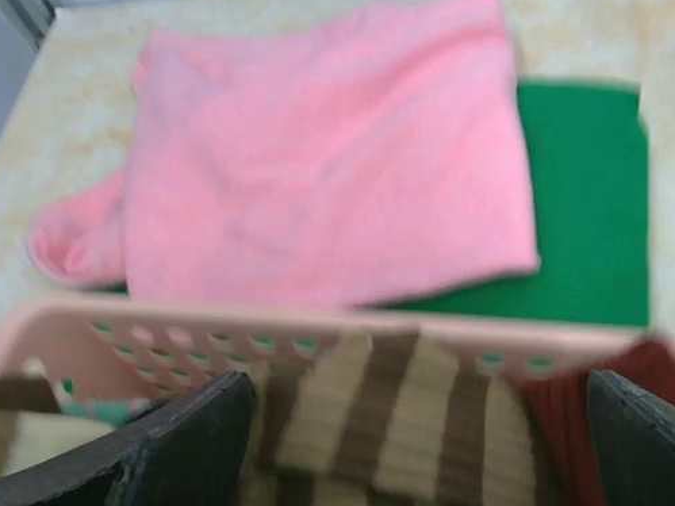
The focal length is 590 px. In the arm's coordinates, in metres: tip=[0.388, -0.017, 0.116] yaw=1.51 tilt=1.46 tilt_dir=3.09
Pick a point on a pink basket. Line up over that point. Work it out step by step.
Pink basket: at (114, 348)
Going straight down, the gripper lands at: (442, 497)
Offset right in the image ≈ -0.115 m
Offset up in the image ≈ 0.039 m
Image right, in the arm's axes = (cos(yaw), sin(yaw)) = (cos(1.51), sin(1.51)) = (0.061, 0.998)
Image up, in the arm's axes = (-sin(yaw), cos(yaw)) = (-0.998, 0.061)
Move = offset right × image right + offset up × image up = -0.115 × (0.061, 0.998) + 0.039 × (-0.998, 0.061) = (-0.046, -0.112) m
Target = tip + move = (0.388, -0.017) + (-0.046, -0.112) = (0.342, -0.129) m
Length of the move = √((-0.046)² + (-0.112)²) = 0.121 m
Lined up already (within 0.02 m)? 0.121 ≥ 0.02, so no
